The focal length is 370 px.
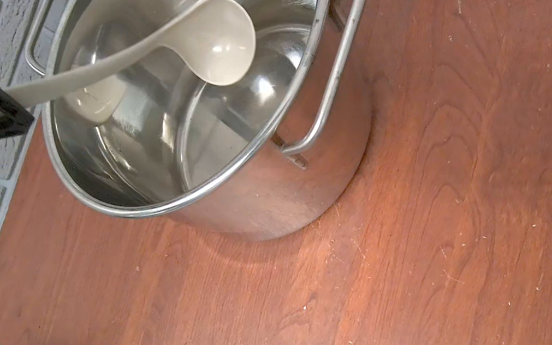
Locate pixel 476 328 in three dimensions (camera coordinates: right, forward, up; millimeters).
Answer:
(168, 282, -121)

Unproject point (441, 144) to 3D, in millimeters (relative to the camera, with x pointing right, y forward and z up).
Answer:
(156, 340, 23)

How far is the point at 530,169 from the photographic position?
300mm

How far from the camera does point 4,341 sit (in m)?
0.524

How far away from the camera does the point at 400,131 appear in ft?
1.186

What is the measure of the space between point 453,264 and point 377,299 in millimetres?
74

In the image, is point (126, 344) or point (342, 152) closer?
point (342, 152)

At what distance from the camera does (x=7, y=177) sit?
70.0 centimetres

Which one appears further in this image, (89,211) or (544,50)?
(89,211)

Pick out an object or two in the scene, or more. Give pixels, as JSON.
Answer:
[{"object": "mirror-bright steel pot", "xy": [278, 201]}]

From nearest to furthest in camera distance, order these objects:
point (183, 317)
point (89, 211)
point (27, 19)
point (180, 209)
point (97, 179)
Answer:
point (180, 209)
point (97, 179)
point (183, 317)
point (89, 211)
point (27, 19)

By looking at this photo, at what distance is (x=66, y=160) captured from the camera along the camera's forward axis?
12.66 inches

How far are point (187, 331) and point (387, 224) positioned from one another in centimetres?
24.7

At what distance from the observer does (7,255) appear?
0.568 m

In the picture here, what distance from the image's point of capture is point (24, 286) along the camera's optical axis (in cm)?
53.7

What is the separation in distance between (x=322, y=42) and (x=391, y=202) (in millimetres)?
169

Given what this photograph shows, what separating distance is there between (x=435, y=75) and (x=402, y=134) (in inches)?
2.49

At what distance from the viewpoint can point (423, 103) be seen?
360mm
